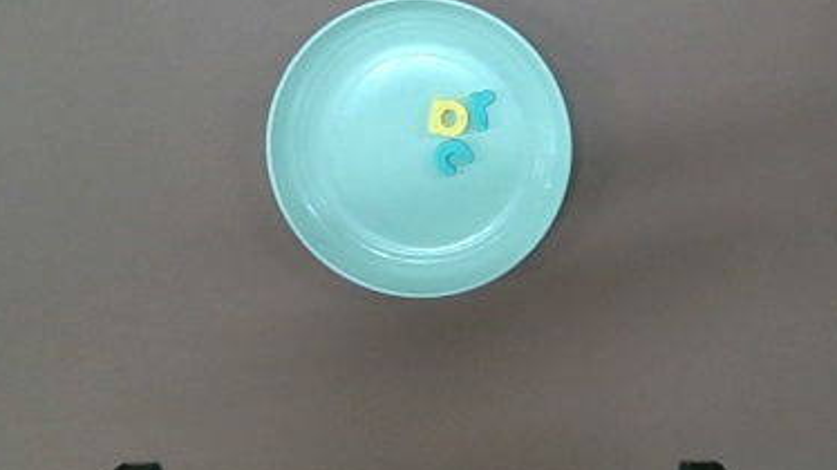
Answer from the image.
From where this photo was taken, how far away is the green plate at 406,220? 23.2 in.
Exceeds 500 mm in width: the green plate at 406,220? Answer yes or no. No.
